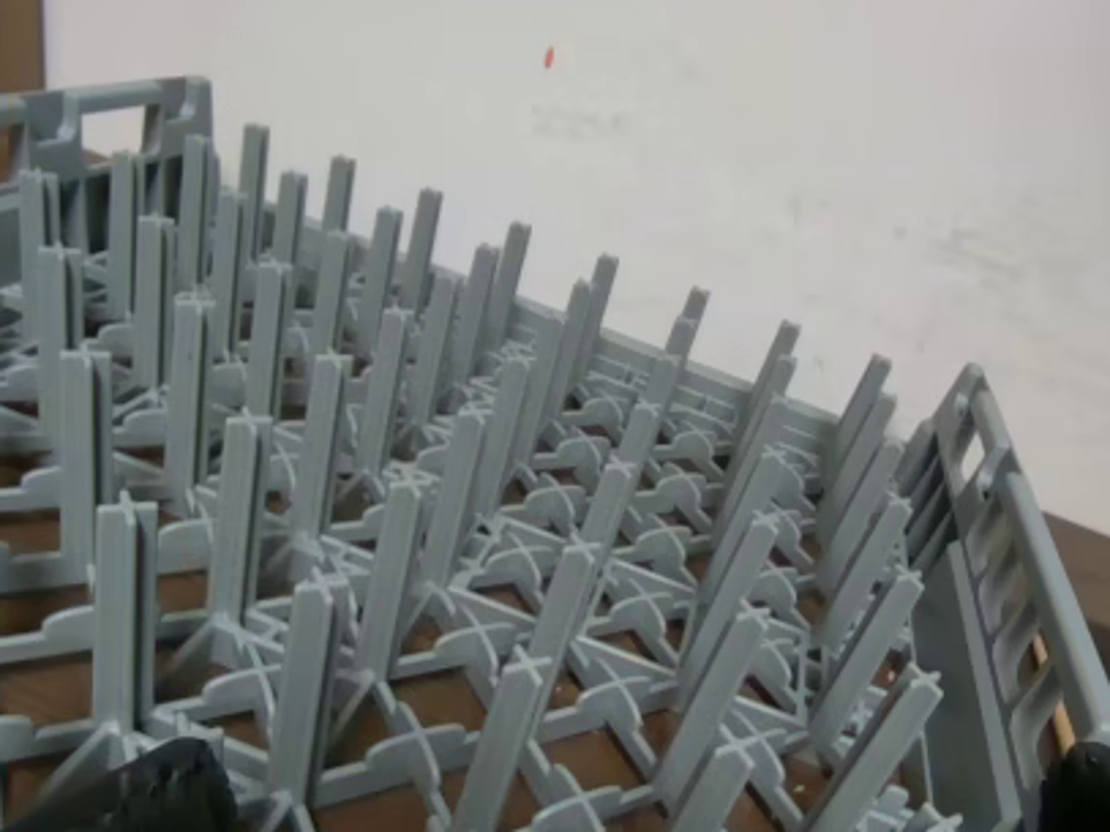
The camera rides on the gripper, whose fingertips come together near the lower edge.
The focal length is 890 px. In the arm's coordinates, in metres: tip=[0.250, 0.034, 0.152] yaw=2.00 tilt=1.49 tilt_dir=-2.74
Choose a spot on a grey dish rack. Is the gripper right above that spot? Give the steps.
Grey dish rack: pixel (677, 590)
Going straight down, the gripper lands: below the image
Offset right in the image ≈ 0.071 m
Offset up in the image ≈ 0.241 m
Image right, in the arm's axes = (cos(yaw), sin(yaw)) = (cos(2.00), sin(2.00)) = (-0.416, 0.909)
Image up, in the arm's axes = (-sin(yaw), cos(yaw)) = (-0.909, -0.416)
Move = offset right · image right + offset up · image up = 0.071 · (-0.416, 0.909) + 0.241 · (-0.909, -0.416) = (-0.249, -0.036) m
Target = tip + move = (0.250, 0.034) + (-0.249, -0.036) = (0.001, -0.002) m
Length of the move = √((-0.249)² + (-0.036)²) = 0.252 m
Lined up (within 0.02 m)? 0.252 ≥ 0.02, so no
